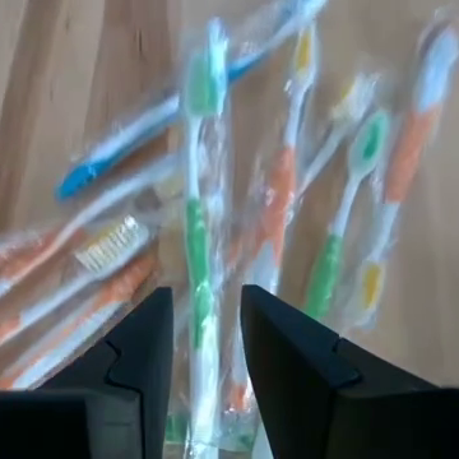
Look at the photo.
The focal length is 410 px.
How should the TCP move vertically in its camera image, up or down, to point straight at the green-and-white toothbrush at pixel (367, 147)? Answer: up
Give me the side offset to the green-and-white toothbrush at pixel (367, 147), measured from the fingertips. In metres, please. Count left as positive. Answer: -0.085
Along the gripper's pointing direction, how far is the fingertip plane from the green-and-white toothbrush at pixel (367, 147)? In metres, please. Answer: 0.108
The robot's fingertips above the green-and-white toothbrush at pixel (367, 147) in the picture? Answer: no
